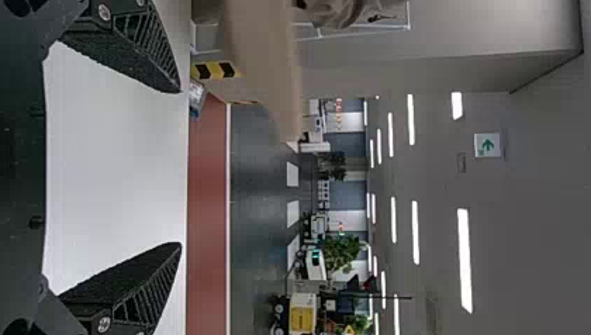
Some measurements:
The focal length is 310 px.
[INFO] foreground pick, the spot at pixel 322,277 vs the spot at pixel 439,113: The spot at pixel 439,113.
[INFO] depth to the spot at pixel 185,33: 0.61 metres.
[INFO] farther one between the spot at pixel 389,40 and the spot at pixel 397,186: The spot at pixel 397,186.
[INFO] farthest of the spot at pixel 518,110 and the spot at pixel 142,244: The spot at pixel 518,110.
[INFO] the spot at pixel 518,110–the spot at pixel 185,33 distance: 2.95 metres.
